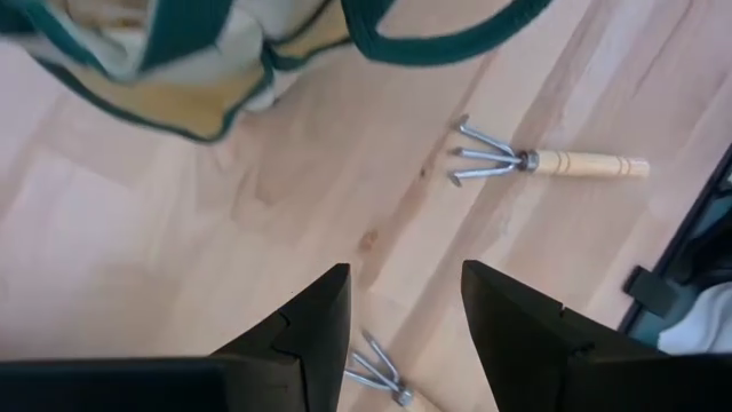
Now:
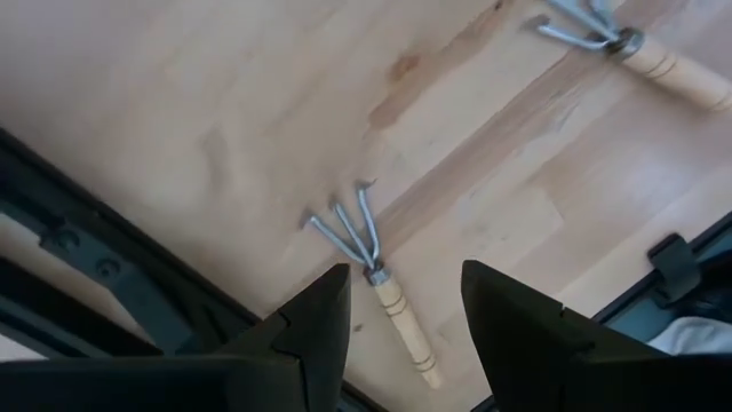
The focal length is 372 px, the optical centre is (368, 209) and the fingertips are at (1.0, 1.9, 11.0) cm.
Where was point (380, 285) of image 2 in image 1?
[409, 404]
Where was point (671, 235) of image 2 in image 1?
[635, 269]
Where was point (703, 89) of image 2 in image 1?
[601, 167]
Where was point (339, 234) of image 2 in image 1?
[362, 373]
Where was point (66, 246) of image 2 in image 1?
out of view
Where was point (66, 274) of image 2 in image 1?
out of view
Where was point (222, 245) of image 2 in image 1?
out of view
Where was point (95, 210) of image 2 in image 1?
out of view
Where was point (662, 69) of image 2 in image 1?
[563, 166]
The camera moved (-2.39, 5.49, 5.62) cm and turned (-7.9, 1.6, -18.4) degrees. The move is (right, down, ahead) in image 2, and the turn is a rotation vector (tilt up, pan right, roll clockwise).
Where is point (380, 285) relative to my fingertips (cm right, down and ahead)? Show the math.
Same point in image 1: (409, 404)
Lens distortion: small
With the camera's turn undone = (409, 404) rotated by (7.9, -1.6, 18.4) degrees = (345, 344)
Disparity in y = 344 - 285 = 59 px
Pixels from centre = 344 - 209 = 135 px
Depth = (focal length × move down - pixels from centre × move ahead) / disparity = (372 × 5.49 - 135 × 5.62) / 59 = (2042.28 - 758.7) / 59 = 1283.58 / 59 = 21.8 cm
Right of the camera = (x - centre x) × depth / focal length = (380 - 368) × 21.8 / 372 = 0.7 cm
Down from the camera = (y - centre y) × depth / focal length = (285 - 209) × 21.8 / 372 = 4.5 cm
Offset = (right, down, depth) - fingertips = (0.7, 4.5, 21.8) - (1.0, 1.9, 11.0) = (-0.3, 2.6, 10.8) cm
Would closing now pinch that exact spot? no
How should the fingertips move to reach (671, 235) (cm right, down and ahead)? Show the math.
Same point in image 1: (635, 269)
Lens distortion: small
With the camera's turn undone = (635, 269) rotated by (7.9, -1.6, 18.4) degrees = (590, 293)
Disparity in x = 590 - 671 = -81 px
Pixels from centre = 590 - 368 = 222 px
Depth = (focal length × move right - pixels from centre × move ahead) / disparity = (372 × (-2.39) - 222 × 5.62) / (-81) = (-889.08 - 1247.64) / (-81) = -2136.72 / (-81) = 26.4 cm
Right of the camera ≈ 21.8 cm
Down from the camera ≈ 1.8 cm
Offset = (right, down, depth) - fingertips = (21.8, 1.8, 26.4) - (1.0, 1.9, 11.0) = (20.8, -0.1, 15.4) cm
Would closing now pinch that exact spot? no
